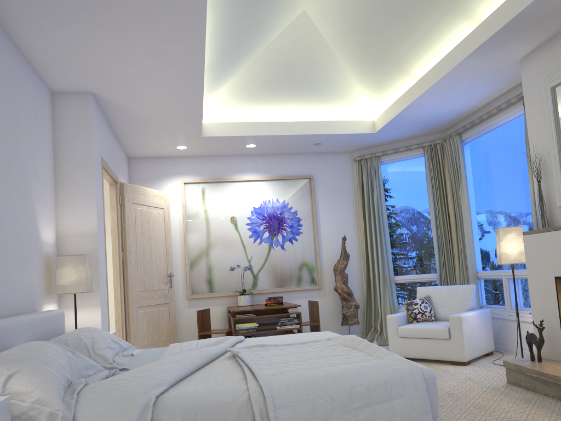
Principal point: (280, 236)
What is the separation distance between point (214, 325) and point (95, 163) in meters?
2.75

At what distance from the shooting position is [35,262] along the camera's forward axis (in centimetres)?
320

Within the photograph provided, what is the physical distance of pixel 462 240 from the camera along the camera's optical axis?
5494mm

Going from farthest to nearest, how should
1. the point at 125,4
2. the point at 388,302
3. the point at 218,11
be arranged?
the point at 388,302 > the point at 218,11 > the point at 125,4

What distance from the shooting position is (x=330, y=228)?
20.7 ft

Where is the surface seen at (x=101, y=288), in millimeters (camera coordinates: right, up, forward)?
(-1408, -404, 3806)

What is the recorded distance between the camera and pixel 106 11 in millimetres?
2770

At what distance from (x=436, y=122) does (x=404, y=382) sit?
13.5 feet

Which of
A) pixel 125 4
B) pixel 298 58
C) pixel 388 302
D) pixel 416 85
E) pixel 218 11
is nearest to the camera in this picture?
pixel 125 4

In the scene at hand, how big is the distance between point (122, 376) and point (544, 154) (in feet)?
11.0

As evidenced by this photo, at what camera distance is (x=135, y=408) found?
1740 mm

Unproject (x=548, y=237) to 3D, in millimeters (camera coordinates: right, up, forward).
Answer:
(1951, -8, 3537)

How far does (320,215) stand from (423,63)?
94.2 inches

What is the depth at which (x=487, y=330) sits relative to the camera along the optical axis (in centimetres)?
474

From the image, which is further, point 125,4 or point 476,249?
point 476,249

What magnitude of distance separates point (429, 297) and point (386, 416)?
3.37 metres

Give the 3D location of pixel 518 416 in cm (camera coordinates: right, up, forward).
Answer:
(140, -106, 286)

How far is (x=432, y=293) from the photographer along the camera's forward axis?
5072 mm

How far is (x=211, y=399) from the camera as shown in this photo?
1827 mm

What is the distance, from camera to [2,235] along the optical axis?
2.68 m

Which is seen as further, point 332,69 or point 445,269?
point 445,269

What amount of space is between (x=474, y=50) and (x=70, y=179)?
3.24 metres

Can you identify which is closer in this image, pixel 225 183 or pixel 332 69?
pixel 332 69
